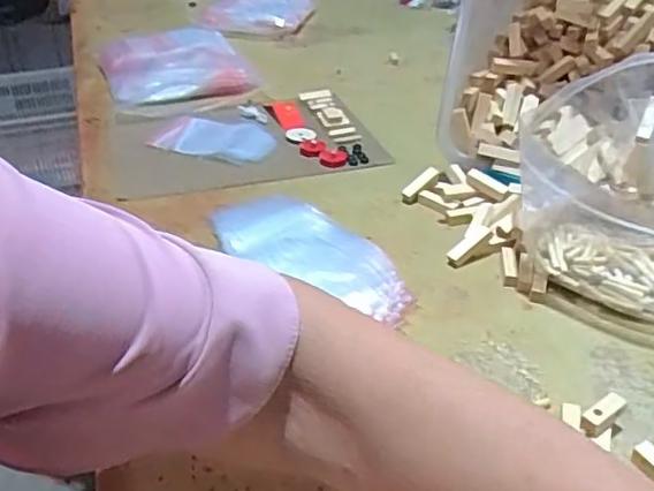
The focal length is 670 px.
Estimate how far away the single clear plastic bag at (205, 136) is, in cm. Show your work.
Edges: (154, 136), (276, 143)
Actual size ≈ 13.7 cm
Size in pixels = √((276 − 154)² + (143 − 136)²) = 122 px
Depth = focal length × actual size ÷ size in pixels = 670 × 13.7 ÷ 122 = 75.2 cm
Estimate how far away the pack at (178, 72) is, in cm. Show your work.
Edges: (103, 76), (244, 58)
Actual size ≈ 19.0 cm
Size in pixels = √((244 − 103)² + (76 − 58)²) = 142 px
Depth = focal length × actual size ÷ size in pixels = 670 × 19.0 ÷ 142 = 89.6 cm
